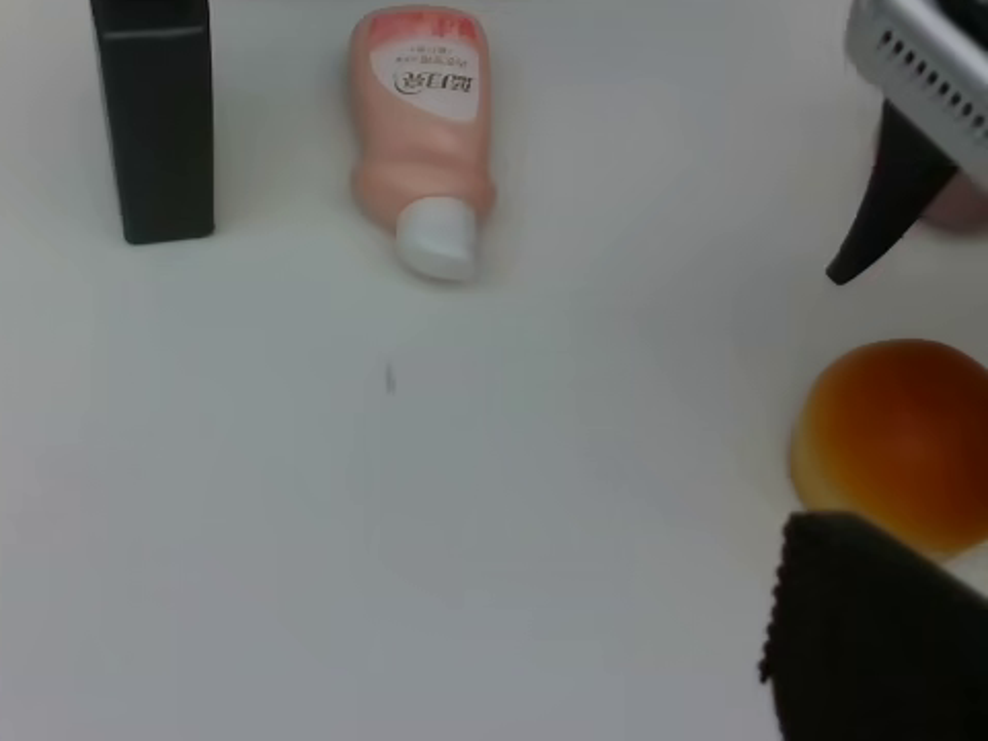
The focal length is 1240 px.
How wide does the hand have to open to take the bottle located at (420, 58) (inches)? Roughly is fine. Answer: Around 2 in across.
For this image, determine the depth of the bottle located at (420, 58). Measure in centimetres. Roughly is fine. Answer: The depth is 47 cm.
